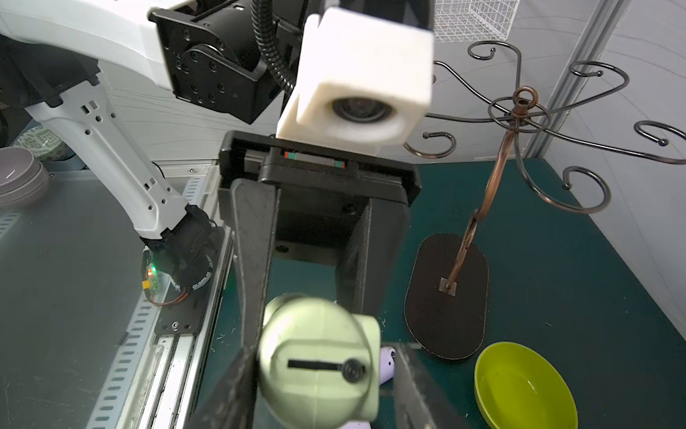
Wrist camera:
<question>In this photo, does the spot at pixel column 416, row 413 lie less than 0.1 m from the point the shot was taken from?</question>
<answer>yes</answer>
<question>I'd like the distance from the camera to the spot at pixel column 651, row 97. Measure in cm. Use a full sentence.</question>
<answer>In this image, the depth of the spot at pixel column 651, row 97 is roughly 54.3 cm.</answer>
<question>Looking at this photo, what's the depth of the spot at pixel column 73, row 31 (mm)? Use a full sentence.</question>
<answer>The distance from the camera to the spot at pixel column 73, row 31 is 217 mm.</answer>
